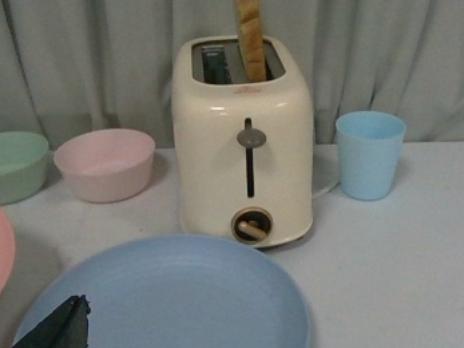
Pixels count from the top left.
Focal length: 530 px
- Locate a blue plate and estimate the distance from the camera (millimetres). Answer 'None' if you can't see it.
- (x=167, y=340), 429 mm
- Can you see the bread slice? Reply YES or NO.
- YES
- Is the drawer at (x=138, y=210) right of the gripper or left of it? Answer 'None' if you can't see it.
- None
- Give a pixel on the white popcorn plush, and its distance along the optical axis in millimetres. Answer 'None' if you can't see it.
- None
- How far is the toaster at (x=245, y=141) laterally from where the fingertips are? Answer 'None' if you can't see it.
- Left 6 mm
